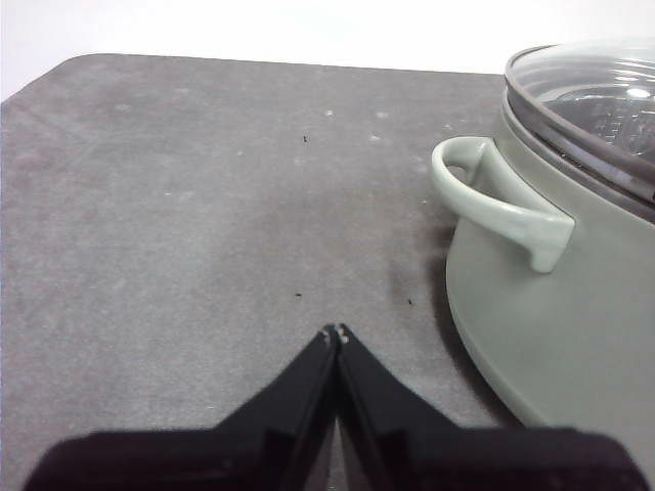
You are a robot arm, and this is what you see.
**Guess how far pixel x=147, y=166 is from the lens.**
Approx. 16.5 inches

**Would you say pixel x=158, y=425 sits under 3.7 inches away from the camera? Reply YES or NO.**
NO

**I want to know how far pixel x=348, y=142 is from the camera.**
Approx. 19.4 inches

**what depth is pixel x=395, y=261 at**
Approx. 13.2 inches

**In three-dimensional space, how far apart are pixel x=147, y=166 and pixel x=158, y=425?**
Approx. 10.5 inches

